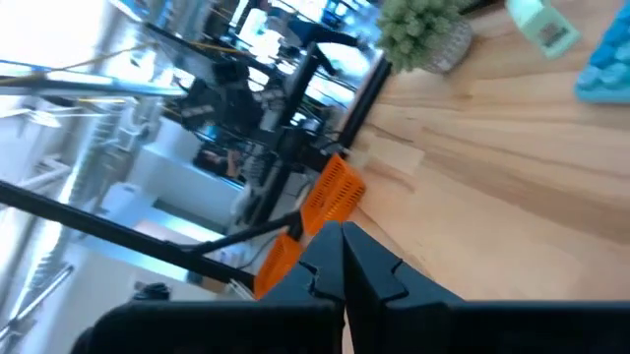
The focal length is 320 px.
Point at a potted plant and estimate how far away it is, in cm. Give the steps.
Position in the image: (425, 39)
Edge pixels: (381, 36), (471, 36)
Span in the image = 471 - 381 = 90 px
Real span ~ 13.3 cm
Distance from the camera = focal length * real span / span in the image = 320 * 13.3 / 90 = 47.3 cm
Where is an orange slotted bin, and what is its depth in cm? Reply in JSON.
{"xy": [336, 195], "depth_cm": 59.9}
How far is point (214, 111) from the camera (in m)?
0.552
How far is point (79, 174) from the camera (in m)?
4.309
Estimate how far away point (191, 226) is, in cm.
520.1
